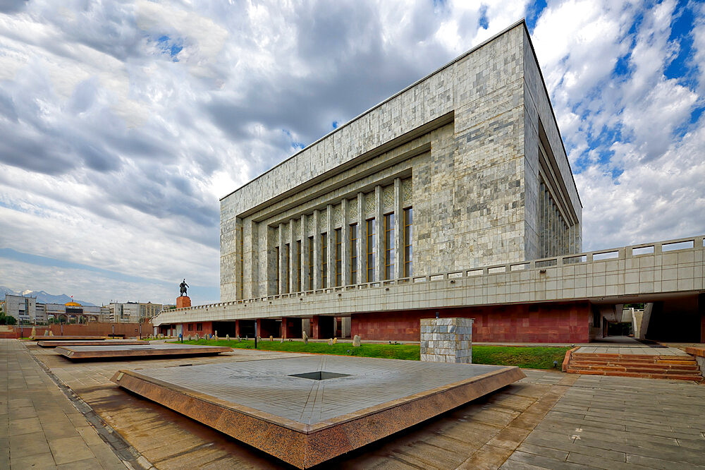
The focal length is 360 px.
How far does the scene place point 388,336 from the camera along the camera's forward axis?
28797 millimetres

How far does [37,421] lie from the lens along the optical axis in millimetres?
6422

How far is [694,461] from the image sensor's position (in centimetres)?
455

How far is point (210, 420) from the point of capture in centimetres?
523

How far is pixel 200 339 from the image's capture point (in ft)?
155

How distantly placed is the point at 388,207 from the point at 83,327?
199ft

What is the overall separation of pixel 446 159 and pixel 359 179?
36.5ft

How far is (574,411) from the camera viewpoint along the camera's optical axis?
7113mm

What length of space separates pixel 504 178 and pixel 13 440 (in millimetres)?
26542

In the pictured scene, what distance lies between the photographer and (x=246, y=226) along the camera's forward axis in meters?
54.8

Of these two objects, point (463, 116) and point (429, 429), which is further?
point (463, 116)

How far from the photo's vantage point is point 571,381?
1084 cm

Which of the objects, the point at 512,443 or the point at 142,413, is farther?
the point at 142,413

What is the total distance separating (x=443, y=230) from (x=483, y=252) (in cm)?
408

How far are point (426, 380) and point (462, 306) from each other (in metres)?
17.3

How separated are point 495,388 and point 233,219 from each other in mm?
51584

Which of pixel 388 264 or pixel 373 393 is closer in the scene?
pixel 373 393

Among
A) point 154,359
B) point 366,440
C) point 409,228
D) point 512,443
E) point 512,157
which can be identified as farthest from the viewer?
point 409,228

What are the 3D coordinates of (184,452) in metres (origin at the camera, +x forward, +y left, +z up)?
(4.83, 2.23, -2.89)

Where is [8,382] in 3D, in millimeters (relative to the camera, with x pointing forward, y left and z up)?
(10836, 10224, -4373)

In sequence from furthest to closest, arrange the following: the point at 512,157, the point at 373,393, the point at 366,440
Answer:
1. the point at 512,157
2. the point at 373,393
3. the point at 366,440

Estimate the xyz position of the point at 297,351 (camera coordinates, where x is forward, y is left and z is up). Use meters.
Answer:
(24.42, 3.71, -7.82)

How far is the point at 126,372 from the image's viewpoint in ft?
31.2
